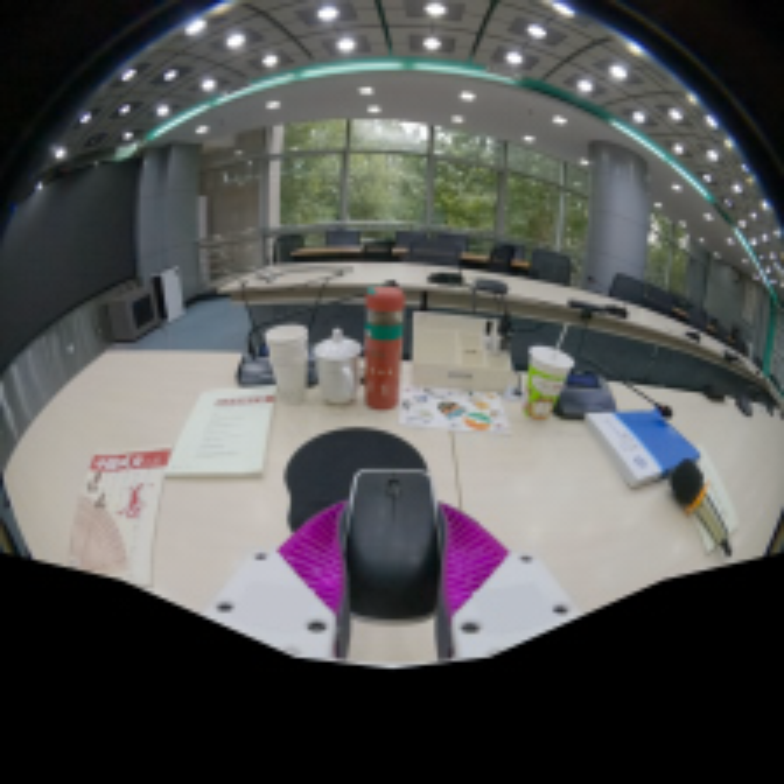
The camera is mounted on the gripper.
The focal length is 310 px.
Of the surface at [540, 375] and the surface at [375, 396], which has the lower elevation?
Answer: It's the surface at [375, 396].
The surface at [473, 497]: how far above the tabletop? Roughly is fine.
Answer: It's 0 centimetres up.
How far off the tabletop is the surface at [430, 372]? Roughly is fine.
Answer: Its height is 4 centimetres.
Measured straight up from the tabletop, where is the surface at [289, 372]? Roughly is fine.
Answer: Its height is 7 centimetres.
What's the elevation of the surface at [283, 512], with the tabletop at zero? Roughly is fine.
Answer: Its height is 0 centimetres.
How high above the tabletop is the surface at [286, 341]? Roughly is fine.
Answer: It's 14 centimetres up.
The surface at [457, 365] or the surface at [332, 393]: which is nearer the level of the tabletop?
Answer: The surface at [332, 393] is lower.
